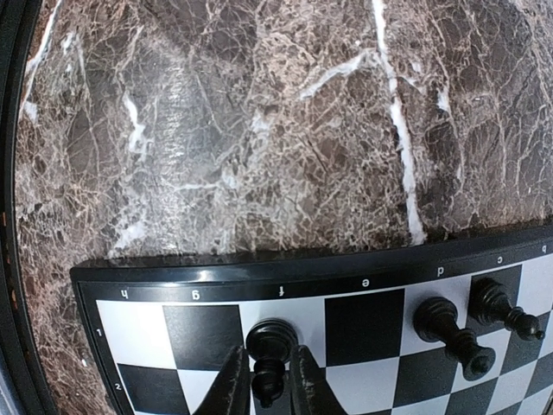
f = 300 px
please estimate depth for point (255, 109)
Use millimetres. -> 115
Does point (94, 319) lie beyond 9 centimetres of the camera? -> Yes
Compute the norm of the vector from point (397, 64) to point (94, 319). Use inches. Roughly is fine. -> 7
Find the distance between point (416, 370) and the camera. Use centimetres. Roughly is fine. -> 11
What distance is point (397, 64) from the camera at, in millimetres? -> 109
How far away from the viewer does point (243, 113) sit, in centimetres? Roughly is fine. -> 12
